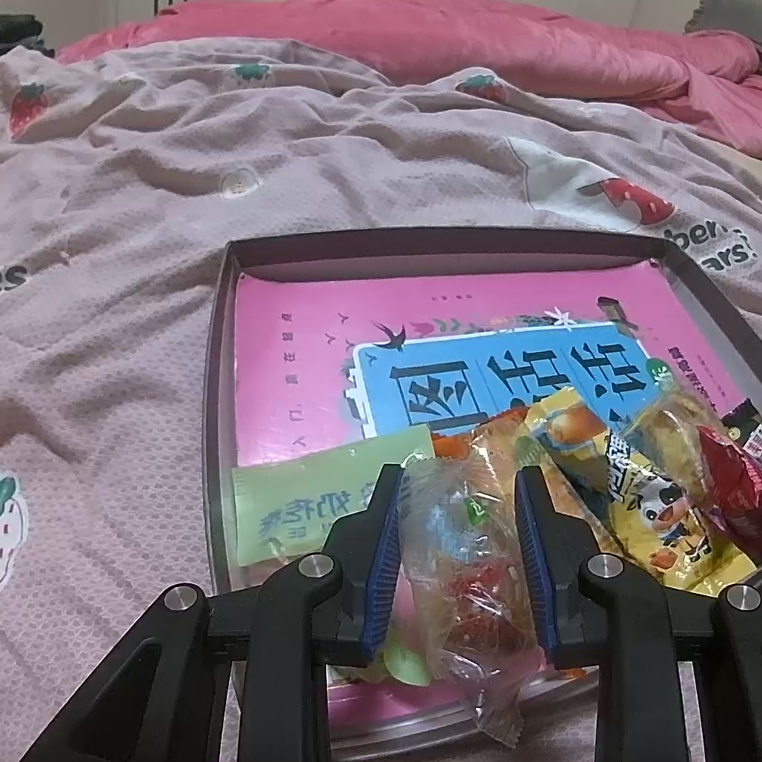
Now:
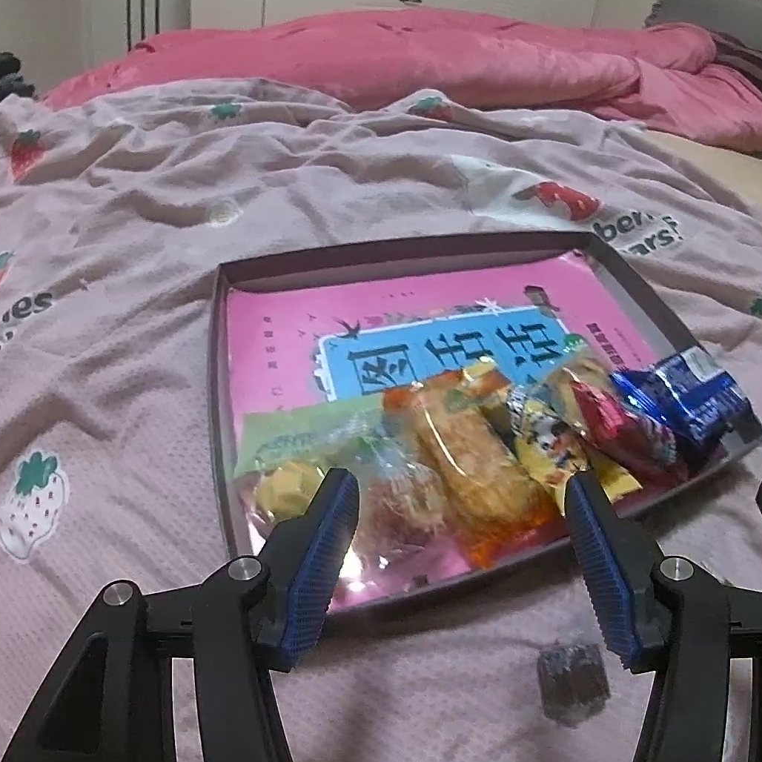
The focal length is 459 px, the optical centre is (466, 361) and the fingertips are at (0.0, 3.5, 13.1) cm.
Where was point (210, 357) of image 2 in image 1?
[210, 361]
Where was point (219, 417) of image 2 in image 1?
[218, 444]
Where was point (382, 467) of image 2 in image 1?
[437, 535]
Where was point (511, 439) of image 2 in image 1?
[603, 501]
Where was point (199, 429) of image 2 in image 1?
[191, 461]
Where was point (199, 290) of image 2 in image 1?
[202, 274]
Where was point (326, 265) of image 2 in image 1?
[362, 253]
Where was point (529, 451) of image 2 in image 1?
[629, 519]
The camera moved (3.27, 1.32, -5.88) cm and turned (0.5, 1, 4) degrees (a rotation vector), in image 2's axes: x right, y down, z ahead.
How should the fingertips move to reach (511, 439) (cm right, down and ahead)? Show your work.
In image 1: (603, 501)
Lens distortion: too large to triangulate
Depth by eye ≈ 22.8 cm
Right of the camera = (x - centre x) × depth / focal length = (511 - 466) × 22.8 / 459 = 2.2 cm
Down from the camera = (y - centre y) × depth / focal length = (439 - 361) × 22.8 / 459 = 3.9 cm
Offset = (right, down, depth) - fingertips = (2.2, 3.9, 22.8) - (0.0, 3.5, 13.1) = (2.2, 0.4, 9.7) cm
Between the fingers? no
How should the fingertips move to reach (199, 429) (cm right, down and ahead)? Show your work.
In image 1: (191, 461)
Lens distortion: too large to triangulate
Depth by eye ≈ 21.6 cm
Right of the camera ≈ -14.4 cm
Down from the camera ≈ 3.7 cm
Offset = (right, down, depth) - fingertips = (-14.4, 3.7, 21.6) - (0.0, 3.5, 13.1) = (-14.4, 0.2, 8.5) cm
Between the fingers? no
